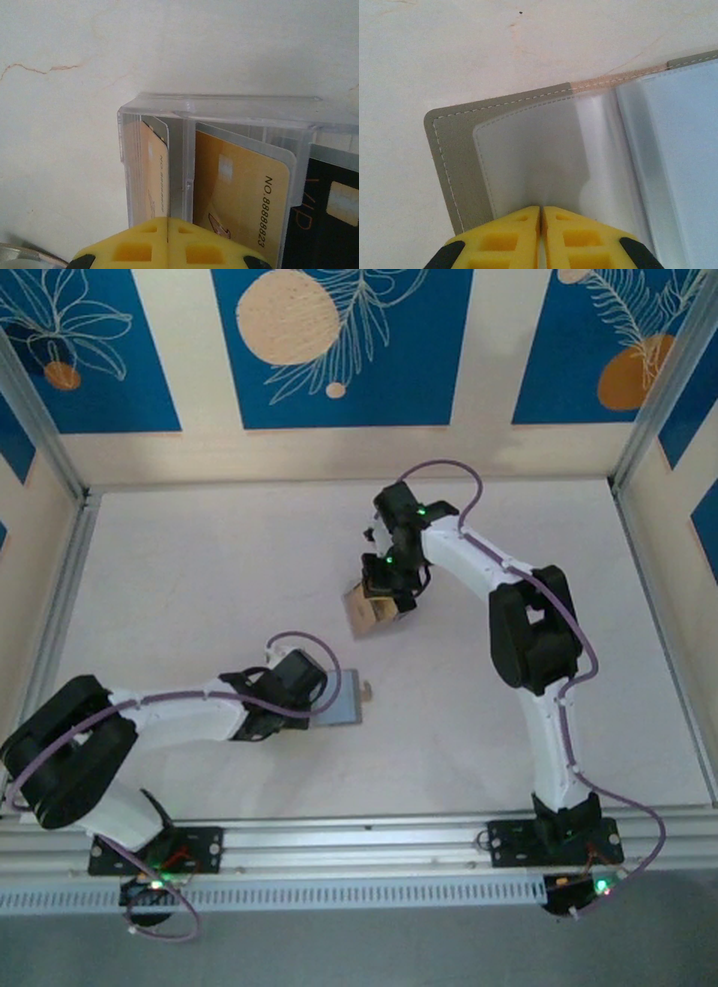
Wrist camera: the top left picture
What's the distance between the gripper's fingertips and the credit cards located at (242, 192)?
around 3.2 cm
